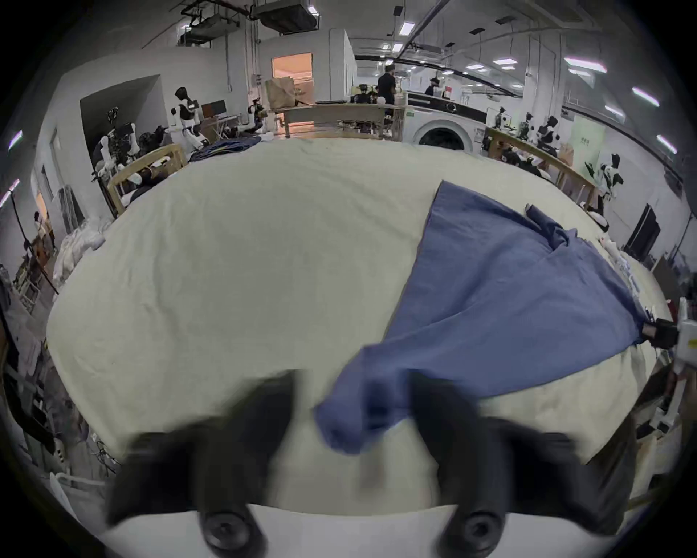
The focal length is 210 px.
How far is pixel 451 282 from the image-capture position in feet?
0.651

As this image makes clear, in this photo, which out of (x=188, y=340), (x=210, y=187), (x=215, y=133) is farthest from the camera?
(x=215, y=133)

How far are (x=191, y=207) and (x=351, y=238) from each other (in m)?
0.347

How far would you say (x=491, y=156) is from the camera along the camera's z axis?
112.5 cm

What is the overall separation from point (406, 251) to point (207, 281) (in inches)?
9.11

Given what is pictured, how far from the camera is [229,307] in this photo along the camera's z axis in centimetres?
17.6

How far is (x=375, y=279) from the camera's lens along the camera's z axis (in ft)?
0.677

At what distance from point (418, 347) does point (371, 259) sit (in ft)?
0.360

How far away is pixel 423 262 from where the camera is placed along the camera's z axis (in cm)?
21.9

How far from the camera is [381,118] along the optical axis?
1192 mm

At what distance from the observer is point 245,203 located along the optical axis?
318 mm

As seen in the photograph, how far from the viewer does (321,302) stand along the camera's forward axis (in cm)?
18.5

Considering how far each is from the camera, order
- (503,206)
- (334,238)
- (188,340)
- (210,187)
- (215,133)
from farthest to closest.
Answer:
(215,133) > (210,187) > (503,206) > (334,238) > (188,340)

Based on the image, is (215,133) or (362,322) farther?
(215,133)

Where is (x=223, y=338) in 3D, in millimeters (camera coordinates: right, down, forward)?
(-109, 51, 154)

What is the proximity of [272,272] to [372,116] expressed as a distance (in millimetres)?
1502

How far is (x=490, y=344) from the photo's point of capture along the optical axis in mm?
152

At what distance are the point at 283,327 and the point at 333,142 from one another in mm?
788

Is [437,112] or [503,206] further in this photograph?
[437,112]

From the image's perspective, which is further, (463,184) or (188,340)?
(463,184)

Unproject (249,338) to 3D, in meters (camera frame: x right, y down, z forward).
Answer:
(-0.084, 0.049, 0.157)

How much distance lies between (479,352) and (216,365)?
0.220 metres

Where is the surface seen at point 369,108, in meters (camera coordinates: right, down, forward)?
(0.138, -1.132, 1.064)
